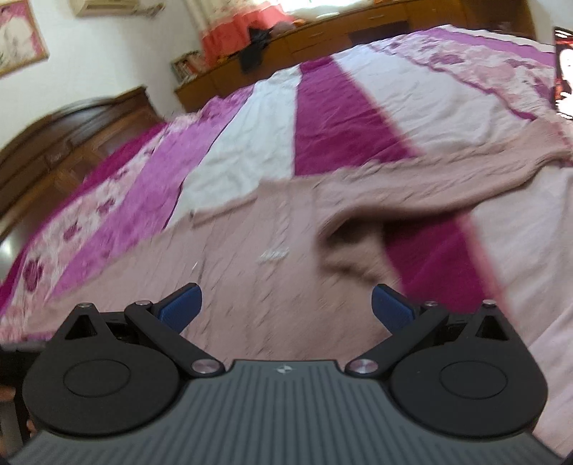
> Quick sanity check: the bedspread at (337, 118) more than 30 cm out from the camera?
yes
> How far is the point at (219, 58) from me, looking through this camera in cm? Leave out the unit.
217.0
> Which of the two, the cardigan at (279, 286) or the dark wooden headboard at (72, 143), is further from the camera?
dark wooden headboard
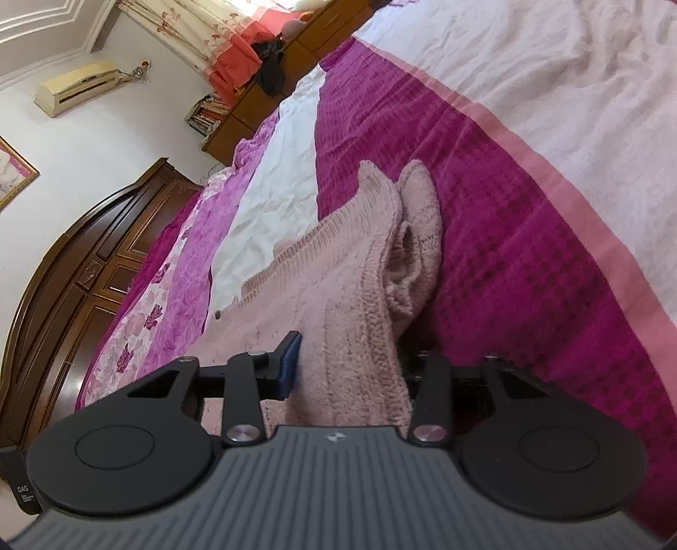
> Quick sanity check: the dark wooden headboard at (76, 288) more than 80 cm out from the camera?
yes
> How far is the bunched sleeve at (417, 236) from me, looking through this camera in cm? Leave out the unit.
16.2
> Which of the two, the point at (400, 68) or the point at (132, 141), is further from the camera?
point at (132, 141)
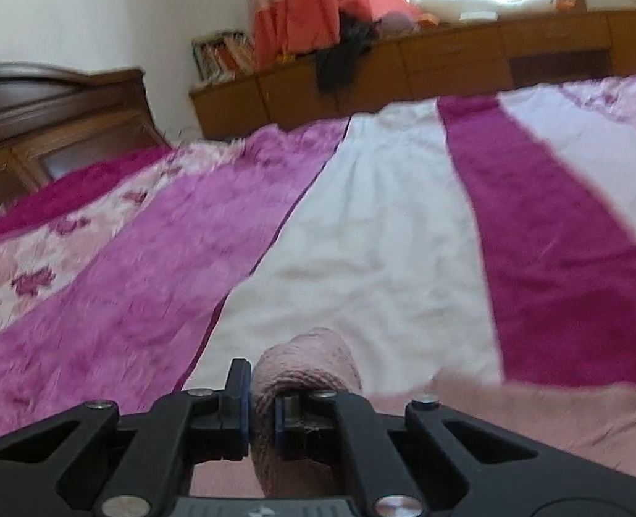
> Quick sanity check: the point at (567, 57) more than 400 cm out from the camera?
no
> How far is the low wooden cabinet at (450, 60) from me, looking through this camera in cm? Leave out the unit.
208.7
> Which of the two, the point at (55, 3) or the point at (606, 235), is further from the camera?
point at (55, 3)
